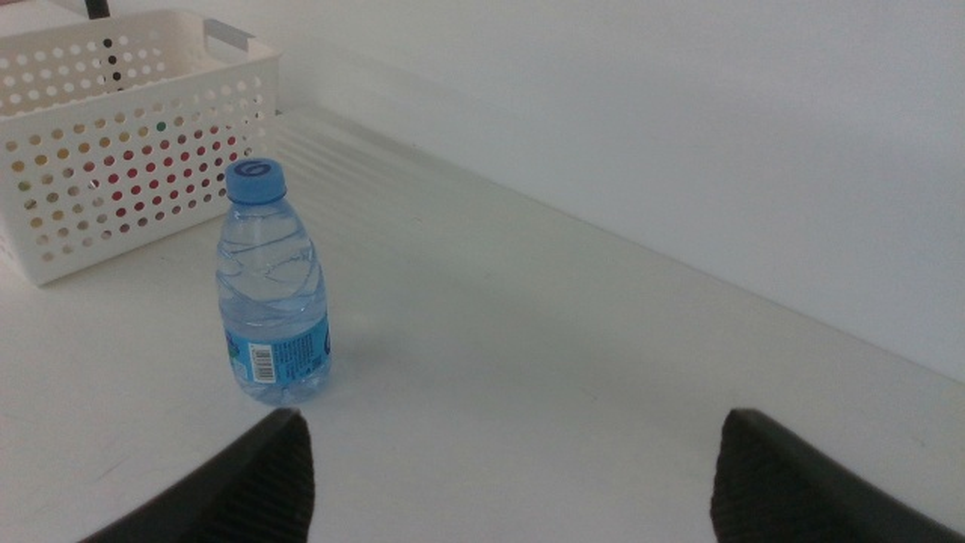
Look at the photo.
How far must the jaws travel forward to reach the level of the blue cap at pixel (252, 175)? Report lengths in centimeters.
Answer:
28.2 cm
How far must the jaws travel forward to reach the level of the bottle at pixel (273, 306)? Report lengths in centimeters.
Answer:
28.6 cm
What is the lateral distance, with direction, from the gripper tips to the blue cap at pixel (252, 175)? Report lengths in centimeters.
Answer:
Left: 13.8 cm
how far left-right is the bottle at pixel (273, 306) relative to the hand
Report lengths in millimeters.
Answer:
Left: 137 mm
